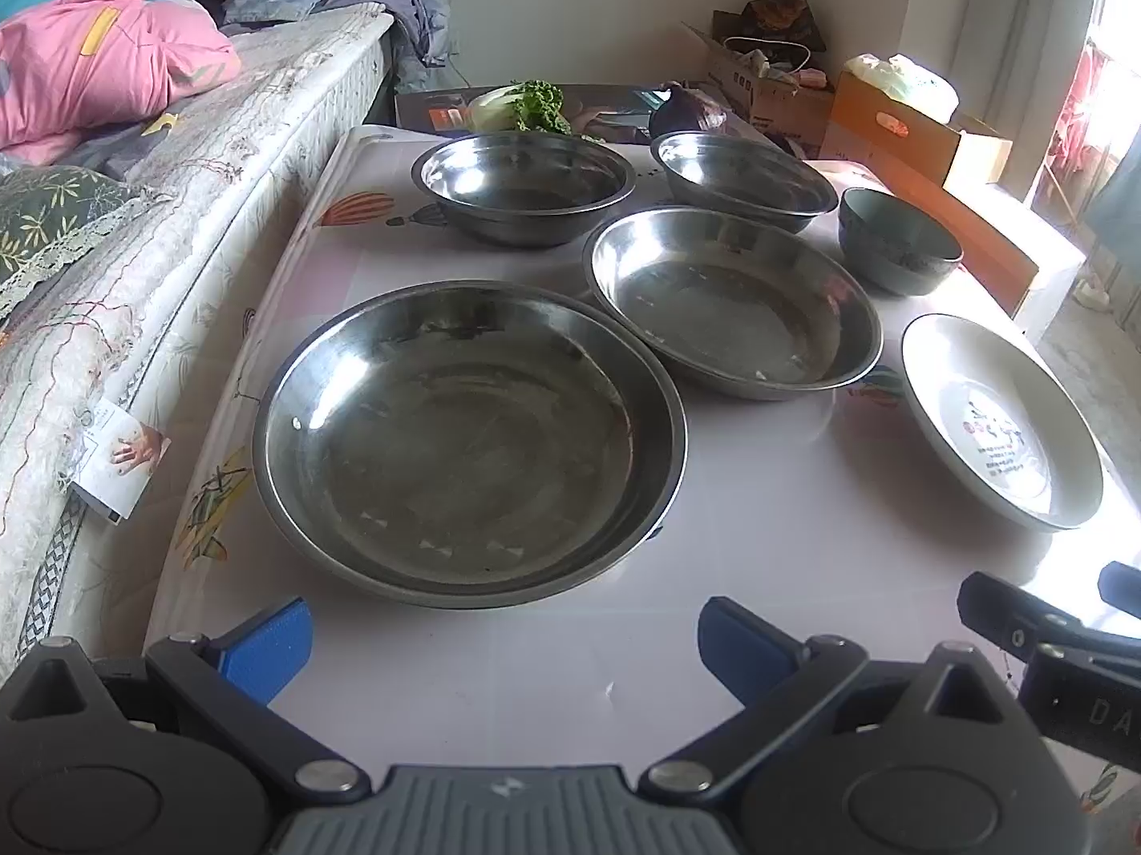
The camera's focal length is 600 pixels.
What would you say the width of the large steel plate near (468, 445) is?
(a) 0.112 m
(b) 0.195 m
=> b
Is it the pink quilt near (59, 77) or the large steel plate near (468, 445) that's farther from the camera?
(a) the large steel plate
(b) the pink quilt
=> b
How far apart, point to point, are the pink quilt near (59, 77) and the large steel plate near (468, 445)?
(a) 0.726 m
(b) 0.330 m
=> a
